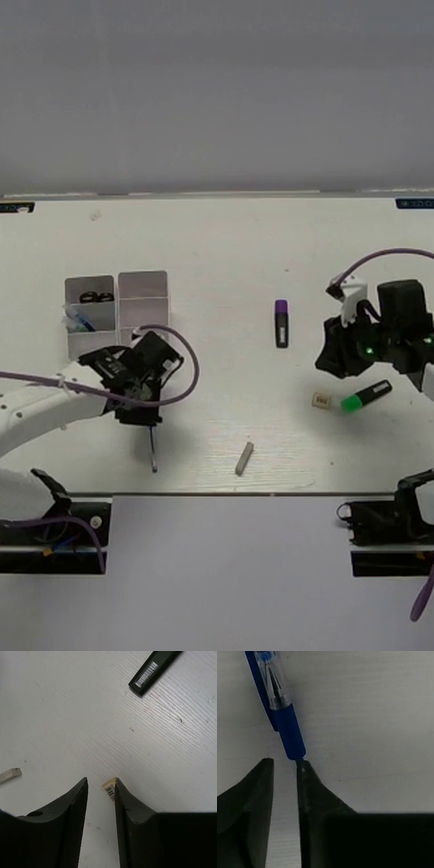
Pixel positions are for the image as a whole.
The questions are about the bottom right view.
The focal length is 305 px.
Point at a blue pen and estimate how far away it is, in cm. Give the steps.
Pixel: (274, 694)
Endpoints: (261, 700), (288, 692)
Apparent size = √((288 - 261)² + (700 - 692)²) = 28 px
Physical size ≈ 1.4 cm
Distance = focal length × physical size / apparent size = 305 × 1.4 / 28 = 15.2 cm
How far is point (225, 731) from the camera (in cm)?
15.7
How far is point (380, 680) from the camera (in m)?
0.144
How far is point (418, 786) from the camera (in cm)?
17.9
